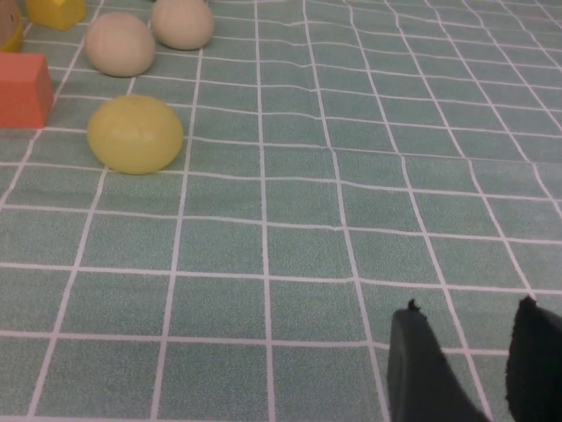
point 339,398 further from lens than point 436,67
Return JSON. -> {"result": false}
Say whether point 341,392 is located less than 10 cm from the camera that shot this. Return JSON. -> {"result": false}
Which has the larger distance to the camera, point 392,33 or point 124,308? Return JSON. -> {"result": "point 392,33"}
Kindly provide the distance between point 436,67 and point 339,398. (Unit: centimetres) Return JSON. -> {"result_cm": 33.4}
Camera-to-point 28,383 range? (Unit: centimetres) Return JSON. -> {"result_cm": 21.6}
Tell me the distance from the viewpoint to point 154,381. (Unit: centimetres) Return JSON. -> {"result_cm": 22.3}
